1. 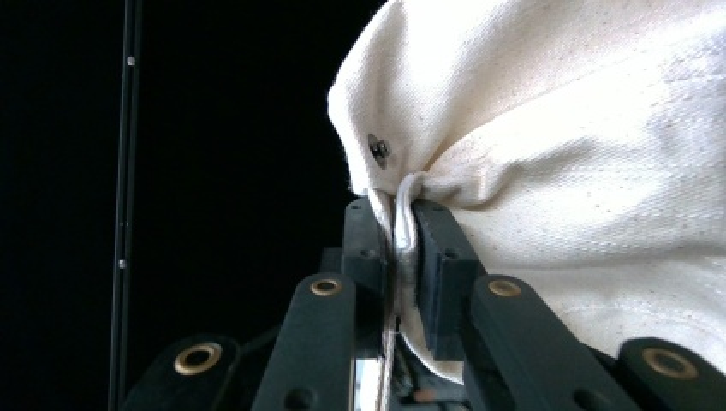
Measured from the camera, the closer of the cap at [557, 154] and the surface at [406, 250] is the surface at [406, 250].
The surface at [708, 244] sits 153 mm from the camera.
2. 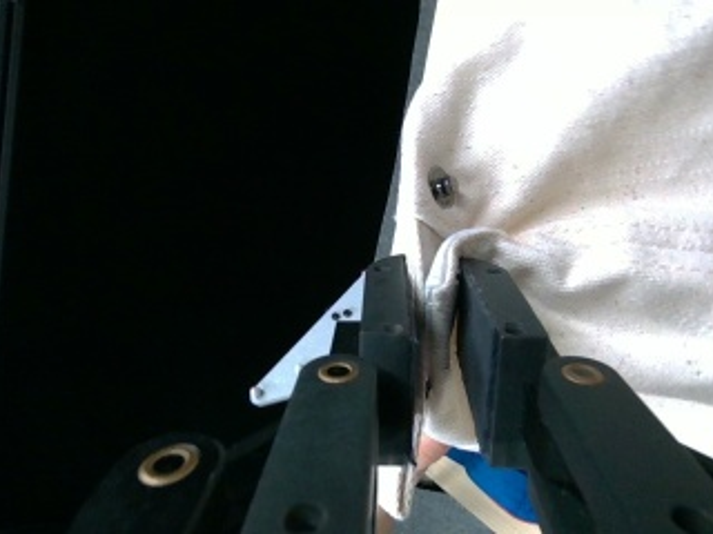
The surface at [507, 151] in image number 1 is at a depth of 161 mm.
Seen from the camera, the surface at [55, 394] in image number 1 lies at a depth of 936 mm.
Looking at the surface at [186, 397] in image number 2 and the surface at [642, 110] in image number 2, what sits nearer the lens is the surface at [642, 110] in image number 2.
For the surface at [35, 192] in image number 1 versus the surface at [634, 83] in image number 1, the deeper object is the surface at [35, 192] in image number 1.
